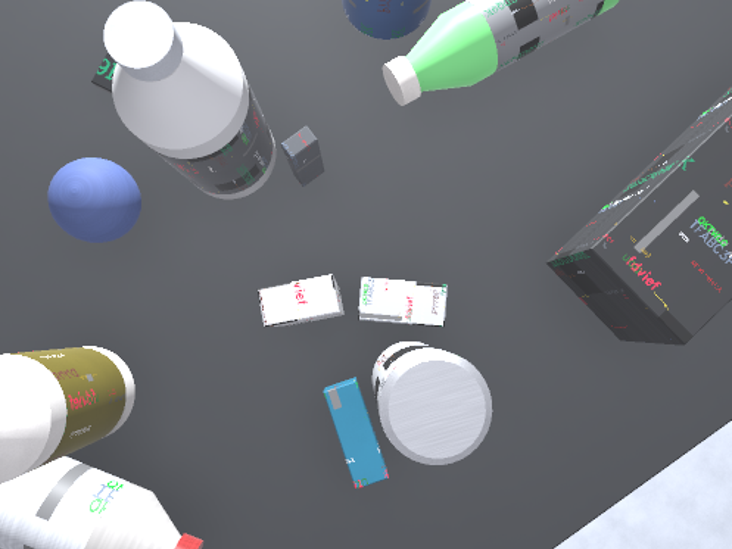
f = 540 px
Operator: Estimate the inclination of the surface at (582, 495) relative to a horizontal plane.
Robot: 0°
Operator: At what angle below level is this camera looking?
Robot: 85°
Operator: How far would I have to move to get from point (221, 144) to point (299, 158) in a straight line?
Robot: 55 millimeters
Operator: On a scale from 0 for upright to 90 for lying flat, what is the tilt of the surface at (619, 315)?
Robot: 0°
